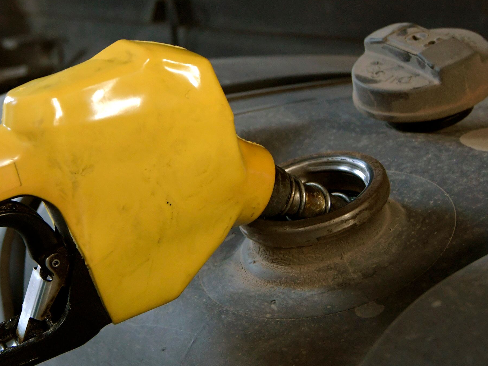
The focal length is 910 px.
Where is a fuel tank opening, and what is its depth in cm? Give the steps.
Pixel: (320, 200)
Edges: (246, 234), (384, 169)
Size in the image = √((384 - 246)² + (234 - 169)²) = 153 px
Real size ≈ 9.5 cm
Distance from the camera = focal length × real size / size in the image = 910 × 9.5 / 153 = 56.5 cm
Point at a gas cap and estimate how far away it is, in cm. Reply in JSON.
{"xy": [422, 76], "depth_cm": 64.5}
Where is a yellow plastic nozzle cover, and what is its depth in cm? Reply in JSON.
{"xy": [74, 160], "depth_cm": 46.4}
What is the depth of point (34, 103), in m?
0.462
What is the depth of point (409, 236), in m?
0.572
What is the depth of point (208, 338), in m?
0.554
